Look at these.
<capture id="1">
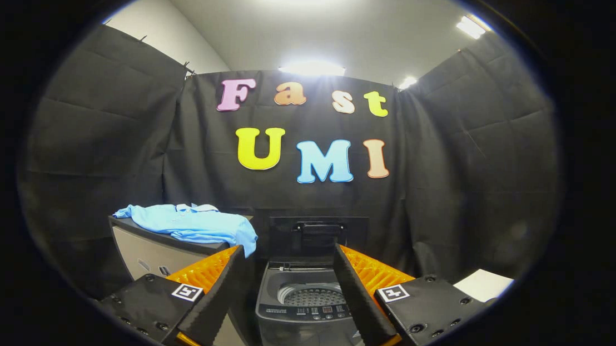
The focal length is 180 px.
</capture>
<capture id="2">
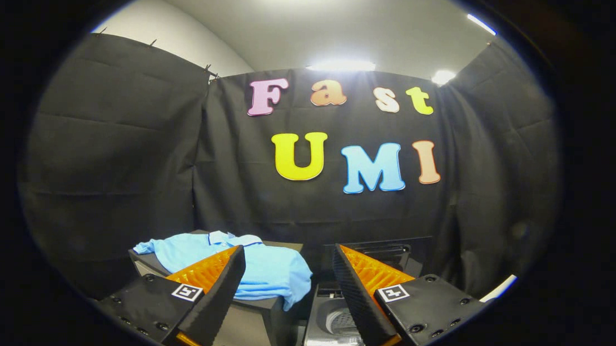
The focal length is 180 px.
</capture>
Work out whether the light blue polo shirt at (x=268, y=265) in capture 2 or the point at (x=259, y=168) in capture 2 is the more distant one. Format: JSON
{"answer": "point at (x=259, y=168) in capture 2"}
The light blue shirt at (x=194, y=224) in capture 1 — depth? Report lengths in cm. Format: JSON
{"answer_cm": 33.1}
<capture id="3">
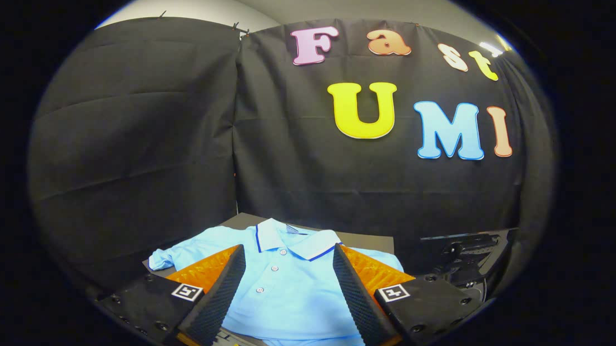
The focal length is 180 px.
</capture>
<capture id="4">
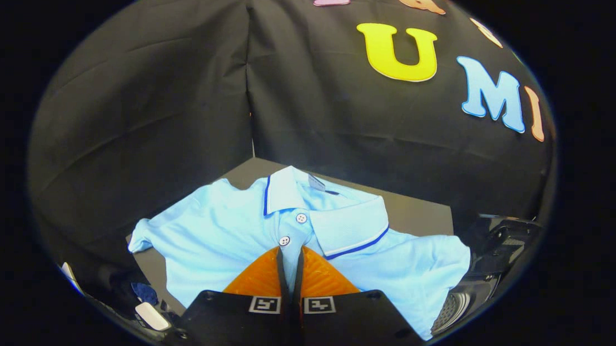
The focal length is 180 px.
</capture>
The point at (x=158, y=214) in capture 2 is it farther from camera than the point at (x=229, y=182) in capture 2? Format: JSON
{"answer": false}
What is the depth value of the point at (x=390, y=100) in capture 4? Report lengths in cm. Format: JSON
{"answer_cm": 57.3}
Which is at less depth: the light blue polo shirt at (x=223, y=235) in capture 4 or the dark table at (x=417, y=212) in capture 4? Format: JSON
{"answer": "light blue polo shirt"}
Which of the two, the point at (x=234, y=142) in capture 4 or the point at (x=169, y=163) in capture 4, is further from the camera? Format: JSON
{"answer": "point at (x=234, y=142) in capture 4"}
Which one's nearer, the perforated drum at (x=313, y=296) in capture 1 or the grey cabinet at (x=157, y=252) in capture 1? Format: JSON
{"answer": "grey cabinet"}
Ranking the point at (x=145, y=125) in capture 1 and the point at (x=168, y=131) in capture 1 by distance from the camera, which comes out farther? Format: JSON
{"answer": "point at (x=168, y=131) in capture 1"}
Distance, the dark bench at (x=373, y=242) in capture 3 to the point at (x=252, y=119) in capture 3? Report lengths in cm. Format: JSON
{"answer_cm": 77.2}
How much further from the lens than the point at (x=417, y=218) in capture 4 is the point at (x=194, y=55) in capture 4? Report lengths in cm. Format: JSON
{"answer_cm": 20.7}
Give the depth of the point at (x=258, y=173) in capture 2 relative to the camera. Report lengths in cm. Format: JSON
{"answer_cm": 97.3}
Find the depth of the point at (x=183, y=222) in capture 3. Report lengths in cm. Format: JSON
{"answer_cm": 59.8}
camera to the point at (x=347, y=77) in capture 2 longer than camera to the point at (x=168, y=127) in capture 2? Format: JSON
{"answer": true}
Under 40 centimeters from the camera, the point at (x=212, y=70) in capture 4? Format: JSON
{"answer": false}
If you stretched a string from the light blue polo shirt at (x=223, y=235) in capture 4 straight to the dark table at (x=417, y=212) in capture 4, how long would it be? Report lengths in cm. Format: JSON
{"answer_cm": 24.3}
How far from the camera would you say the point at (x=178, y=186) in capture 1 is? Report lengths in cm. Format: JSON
{"answer_cm": 90.1}
